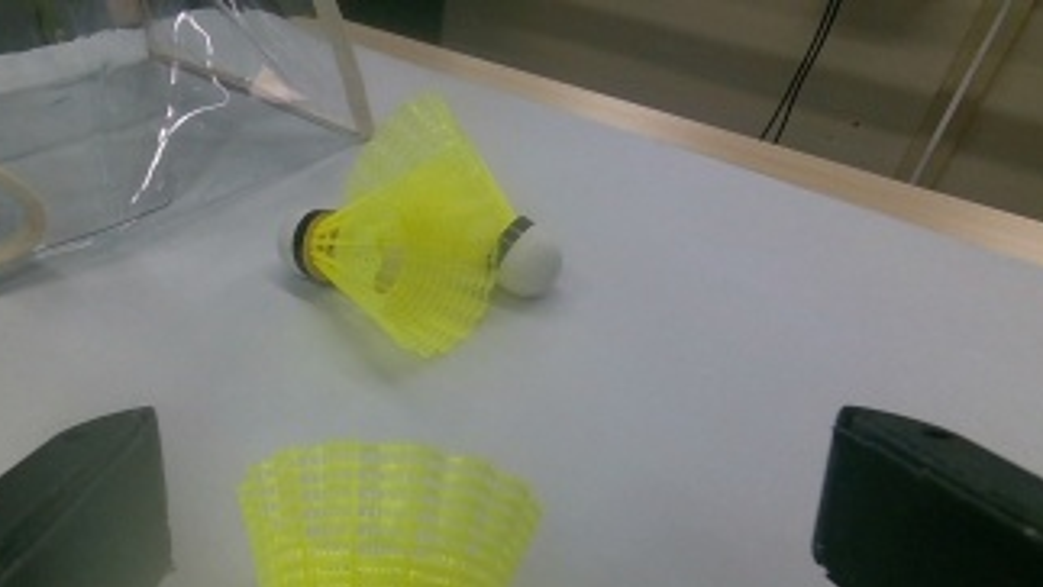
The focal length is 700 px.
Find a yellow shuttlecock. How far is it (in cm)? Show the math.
Position in the image: (427, 240)
Opposite edges: (353, 169), (486, 301)
Size in the image = sqrt((486 - 353)^2 + (301 - 169)^2) = 187 px
Physical size ≈ 6.8 cm
Depth = focal length * physical size / size in the image = 700 * 6.8 / 187 = 25.5 cm
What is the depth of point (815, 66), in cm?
133.8
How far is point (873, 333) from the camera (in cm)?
26.1
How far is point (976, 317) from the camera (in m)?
0.27
